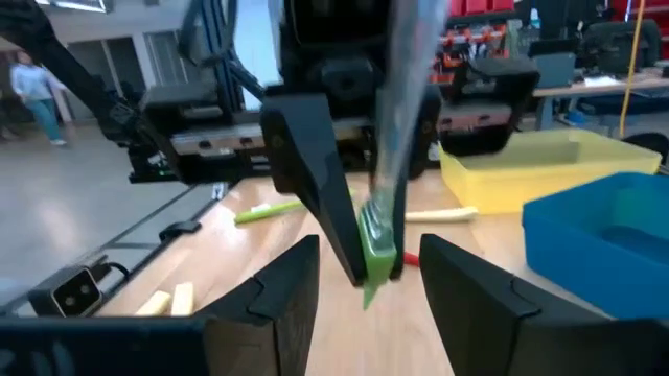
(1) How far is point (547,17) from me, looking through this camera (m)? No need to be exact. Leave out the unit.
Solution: 3.31
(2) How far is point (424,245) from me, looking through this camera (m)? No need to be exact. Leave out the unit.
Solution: 0.10
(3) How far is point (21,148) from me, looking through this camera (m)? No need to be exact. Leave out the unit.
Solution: 4.96
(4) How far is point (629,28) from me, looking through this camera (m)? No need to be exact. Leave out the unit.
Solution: 2.12
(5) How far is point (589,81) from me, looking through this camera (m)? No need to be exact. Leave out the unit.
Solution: 1.94
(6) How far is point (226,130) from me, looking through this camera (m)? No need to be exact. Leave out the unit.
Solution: 0.17
